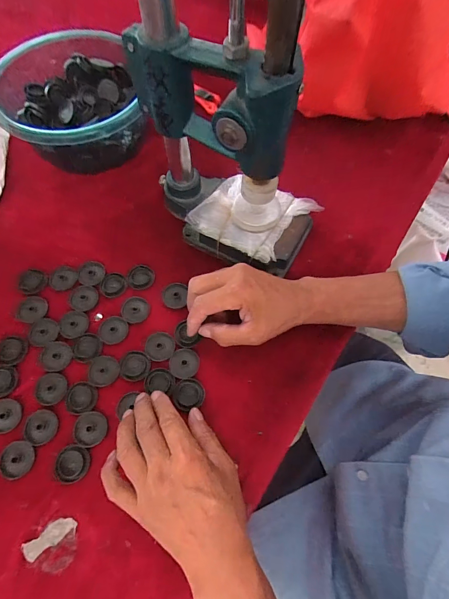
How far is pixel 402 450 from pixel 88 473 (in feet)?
1.110

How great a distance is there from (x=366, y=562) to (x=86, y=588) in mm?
282

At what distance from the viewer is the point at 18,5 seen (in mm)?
652

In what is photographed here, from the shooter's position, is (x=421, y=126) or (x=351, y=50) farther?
(x=421, y=126)

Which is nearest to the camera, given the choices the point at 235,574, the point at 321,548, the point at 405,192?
the point at 235,574

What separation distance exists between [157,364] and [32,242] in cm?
24.0

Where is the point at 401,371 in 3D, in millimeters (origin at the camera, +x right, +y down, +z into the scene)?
(288, 117, 516)

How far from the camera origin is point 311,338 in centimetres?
36.2

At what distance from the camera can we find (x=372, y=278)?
361 millimetres

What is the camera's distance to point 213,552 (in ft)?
0.799

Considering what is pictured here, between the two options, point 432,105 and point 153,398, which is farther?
point 432,105

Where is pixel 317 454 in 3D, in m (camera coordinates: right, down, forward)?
(0.137, 0.227, 0.464)

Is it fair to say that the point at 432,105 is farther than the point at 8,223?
Yes

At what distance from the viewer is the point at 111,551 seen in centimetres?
28.7

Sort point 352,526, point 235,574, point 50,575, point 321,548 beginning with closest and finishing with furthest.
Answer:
1. point 235,574
2. point 50,575
3. point 352,526
4. point 321,548

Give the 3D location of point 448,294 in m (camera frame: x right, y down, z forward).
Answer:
(0.236, -0.005, 0.334)

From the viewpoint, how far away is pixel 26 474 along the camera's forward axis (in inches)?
12.14

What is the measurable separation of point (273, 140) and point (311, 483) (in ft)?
1.428

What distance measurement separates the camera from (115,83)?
18.42 inches

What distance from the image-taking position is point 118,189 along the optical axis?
0.452m

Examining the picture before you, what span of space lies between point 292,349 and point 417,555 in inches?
8.29

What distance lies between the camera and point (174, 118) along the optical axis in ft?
1.010

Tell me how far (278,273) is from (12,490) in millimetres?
358
